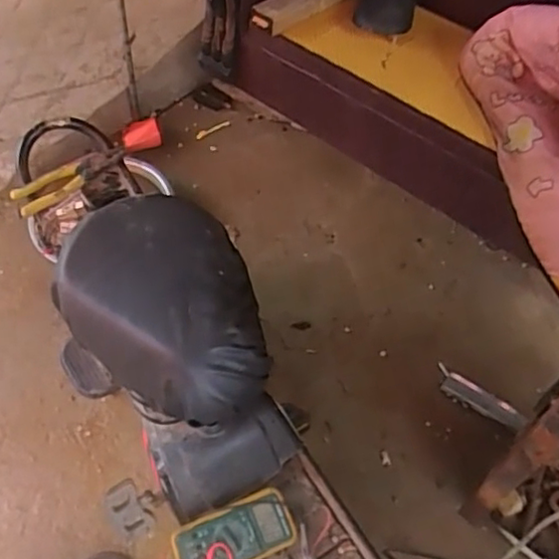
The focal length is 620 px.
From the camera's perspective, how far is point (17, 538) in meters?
1.288

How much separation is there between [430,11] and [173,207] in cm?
135.7

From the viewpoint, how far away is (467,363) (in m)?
1.529

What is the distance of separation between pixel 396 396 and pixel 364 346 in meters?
0.146

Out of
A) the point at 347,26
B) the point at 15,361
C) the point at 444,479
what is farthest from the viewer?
the point at 347,26

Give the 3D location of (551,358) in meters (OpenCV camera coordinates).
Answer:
(0.660, 0.192, 1.515)

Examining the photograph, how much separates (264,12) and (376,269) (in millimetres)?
758

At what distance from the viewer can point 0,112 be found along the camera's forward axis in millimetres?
1970

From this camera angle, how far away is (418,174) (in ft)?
5.348

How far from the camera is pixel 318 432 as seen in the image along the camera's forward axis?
142.8cm

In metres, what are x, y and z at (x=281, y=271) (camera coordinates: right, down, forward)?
(0.007, -0.023, 1.683)

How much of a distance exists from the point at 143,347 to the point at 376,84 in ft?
3.979

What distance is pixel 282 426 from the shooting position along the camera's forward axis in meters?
1.107

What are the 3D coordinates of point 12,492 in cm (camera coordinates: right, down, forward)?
(-58.7, 46.9, 134.2)

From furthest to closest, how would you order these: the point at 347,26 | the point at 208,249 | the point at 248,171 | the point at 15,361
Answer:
the point at 248,171
the point at 347,26
the point at 15,361
the point at 208,249

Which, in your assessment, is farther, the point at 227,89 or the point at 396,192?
the point at 227,89

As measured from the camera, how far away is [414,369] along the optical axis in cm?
152.0

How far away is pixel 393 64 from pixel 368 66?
0.068 meters

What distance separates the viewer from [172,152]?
1930 mm

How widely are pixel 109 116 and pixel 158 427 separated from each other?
1284 millimetres

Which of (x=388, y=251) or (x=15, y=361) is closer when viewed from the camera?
(x=15, y=361)

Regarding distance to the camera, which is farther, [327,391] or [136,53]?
[136,53]

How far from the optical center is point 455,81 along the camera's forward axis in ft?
5.280
